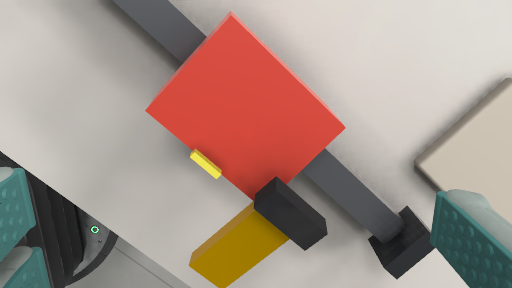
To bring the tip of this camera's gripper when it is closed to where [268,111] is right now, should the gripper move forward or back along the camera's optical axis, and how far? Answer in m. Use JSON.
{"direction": "forward", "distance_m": 0.107}

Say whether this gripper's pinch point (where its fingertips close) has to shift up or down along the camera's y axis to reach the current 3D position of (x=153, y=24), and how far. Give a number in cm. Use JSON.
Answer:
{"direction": "up", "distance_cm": 10.2}

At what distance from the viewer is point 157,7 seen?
0.269 meters

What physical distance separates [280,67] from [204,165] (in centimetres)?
6.9

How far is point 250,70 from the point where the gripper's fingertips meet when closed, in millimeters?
118

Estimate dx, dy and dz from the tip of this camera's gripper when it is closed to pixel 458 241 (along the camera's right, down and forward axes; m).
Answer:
(0.061, 0.002, -0.013)

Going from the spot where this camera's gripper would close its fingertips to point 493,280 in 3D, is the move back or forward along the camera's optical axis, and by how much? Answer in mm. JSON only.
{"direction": "back", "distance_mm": 28}

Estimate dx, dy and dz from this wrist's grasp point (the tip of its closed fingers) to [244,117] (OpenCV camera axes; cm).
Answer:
(-0.2, -4.0, 10.8)

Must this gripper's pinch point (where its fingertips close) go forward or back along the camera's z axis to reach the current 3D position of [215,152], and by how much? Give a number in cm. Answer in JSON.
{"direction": "forward", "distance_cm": 11.4}

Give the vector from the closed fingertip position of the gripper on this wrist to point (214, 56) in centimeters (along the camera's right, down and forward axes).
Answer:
(-1.7, -7.2, 9.5)

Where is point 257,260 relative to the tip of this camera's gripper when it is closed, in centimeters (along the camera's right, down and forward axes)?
(0.6, 4.5, 12.5)

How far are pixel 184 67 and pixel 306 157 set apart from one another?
8.7cm

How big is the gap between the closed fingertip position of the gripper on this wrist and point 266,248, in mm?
126

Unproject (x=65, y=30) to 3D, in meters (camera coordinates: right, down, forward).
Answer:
(-0.138, -0.082, 0.307)

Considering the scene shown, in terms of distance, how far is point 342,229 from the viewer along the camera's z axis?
1.238 feet

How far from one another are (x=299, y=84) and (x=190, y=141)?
6.9cm

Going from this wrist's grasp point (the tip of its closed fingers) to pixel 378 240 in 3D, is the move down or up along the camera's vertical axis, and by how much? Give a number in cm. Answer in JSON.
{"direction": "down", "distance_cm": 5.5}

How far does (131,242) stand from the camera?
36.9cm

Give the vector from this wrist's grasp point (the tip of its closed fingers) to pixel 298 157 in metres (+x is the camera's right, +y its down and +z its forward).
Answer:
(0.030, -0.017, 0.118)

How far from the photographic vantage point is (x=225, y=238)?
0.249 meters
